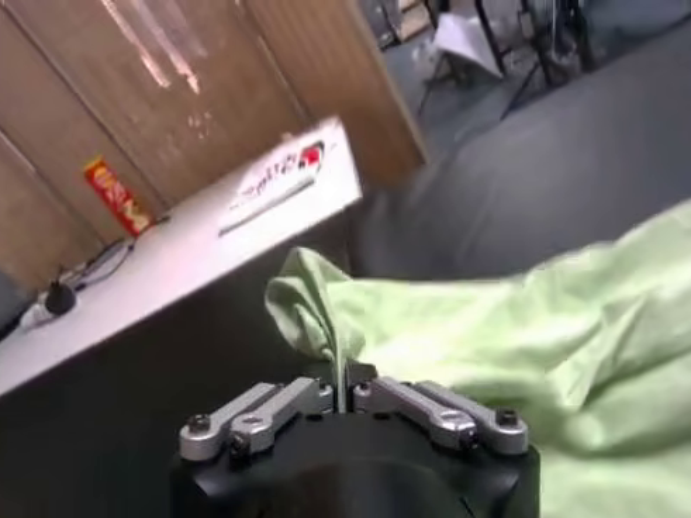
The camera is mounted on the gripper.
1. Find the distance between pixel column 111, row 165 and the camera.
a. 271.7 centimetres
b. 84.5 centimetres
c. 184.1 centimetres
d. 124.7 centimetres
d
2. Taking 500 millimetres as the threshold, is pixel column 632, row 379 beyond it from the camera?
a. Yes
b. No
b
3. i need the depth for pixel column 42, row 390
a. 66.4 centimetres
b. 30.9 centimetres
a
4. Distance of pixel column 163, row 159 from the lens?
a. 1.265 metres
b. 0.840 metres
a
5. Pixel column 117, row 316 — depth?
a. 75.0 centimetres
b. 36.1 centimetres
a
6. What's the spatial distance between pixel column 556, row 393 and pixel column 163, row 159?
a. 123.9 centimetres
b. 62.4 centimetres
a
